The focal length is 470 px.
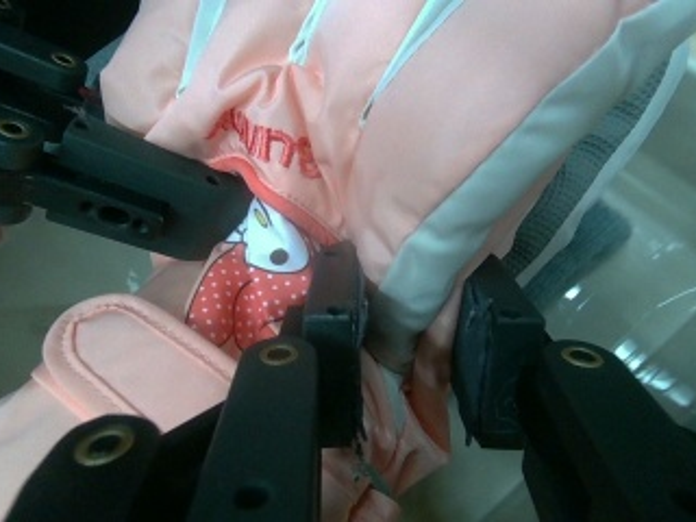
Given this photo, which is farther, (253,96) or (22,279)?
(22,279)

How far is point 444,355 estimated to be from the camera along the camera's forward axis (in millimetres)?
92

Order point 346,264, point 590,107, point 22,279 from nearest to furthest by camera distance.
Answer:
point 590,107
point 346,264
point 22,279

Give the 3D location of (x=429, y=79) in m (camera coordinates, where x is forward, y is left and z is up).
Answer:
(0.072, -0.013, 0.028)

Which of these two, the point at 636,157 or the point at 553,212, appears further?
the point at 636,157

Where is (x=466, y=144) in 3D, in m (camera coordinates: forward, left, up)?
(0.068, -0.017, 0.017)

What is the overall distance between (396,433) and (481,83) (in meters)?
0.06

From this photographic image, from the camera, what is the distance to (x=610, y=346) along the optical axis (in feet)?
0.58

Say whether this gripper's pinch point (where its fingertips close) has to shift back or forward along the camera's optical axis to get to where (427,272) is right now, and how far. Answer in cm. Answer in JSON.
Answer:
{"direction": "back", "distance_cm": 3.2}

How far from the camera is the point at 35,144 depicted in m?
0.09

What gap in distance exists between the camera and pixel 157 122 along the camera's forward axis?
91 millimetres

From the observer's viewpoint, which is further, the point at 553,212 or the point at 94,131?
the point at 553,212

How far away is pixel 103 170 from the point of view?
9.9 centimetres

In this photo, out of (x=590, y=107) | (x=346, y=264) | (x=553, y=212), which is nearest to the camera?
(x=590, y=107)

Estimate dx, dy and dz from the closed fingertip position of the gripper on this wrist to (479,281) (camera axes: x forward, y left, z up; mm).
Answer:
(-28, -13, 3)

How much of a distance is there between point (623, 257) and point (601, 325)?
0.03 meters

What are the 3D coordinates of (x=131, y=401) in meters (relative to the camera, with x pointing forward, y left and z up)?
(0.080, 0.037, -0.024)

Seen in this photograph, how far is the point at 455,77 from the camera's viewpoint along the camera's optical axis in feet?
0.23

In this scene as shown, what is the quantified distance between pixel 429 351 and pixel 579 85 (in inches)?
2.08

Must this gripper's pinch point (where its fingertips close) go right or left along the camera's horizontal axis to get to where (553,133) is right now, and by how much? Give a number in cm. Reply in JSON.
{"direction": "right", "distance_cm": 1.8}

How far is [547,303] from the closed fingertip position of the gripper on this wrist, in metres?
0.10

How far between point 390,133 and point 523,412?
0.164ft

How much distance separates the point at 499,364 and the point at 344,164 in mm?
44

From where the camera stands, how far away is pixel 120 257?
20.1cm

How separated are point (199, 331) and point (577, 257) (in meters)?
0.16

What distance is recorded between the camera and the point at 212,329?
0.09 m

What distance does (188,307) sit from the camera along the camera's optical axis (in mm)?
93
